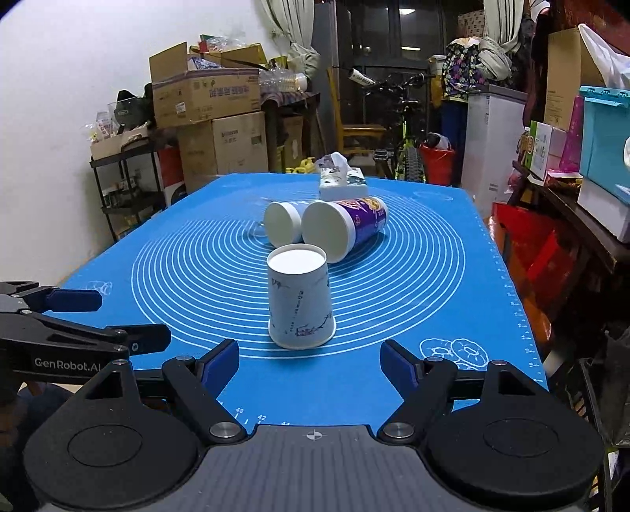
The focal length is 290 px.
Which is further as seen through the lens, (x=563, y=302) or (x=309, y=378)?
(x=563, y=302)

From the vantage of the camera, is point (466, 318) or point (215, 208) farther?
point (215, 208)

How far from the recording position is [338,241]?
36.4 centimetres

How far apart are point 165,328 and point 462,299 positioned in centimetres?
30.5

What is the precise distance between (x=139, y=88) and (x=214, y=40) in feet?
2.37

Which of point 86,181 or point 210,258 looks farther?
point 86,181

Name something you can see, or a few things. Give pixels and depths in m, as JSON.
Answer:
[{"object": "blue mat", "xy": [413, 276], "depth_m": 0.358}]

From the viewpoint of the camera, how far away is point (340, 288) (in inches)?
13.56

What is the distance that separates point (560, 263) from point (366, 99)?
112.15 inches

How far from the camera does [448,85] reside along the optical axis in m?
1.64

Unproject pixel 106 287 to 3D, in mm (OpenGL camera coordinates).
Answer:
(-310, -14, -365)

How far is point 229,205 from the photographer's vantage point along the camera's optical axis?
0.60 meters

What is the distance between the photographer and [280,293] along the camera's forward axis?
0.805 ft

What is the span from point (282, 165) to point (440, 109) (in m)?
1.50

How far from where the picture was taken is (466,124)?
1786 millimetres

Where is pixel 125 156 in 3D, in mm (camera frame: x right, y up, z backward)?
(-783, 512, -980)

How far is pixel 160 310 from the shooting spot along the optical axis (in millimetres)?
322

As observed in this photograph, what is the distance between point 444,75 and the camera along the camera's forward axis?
64.03 inches
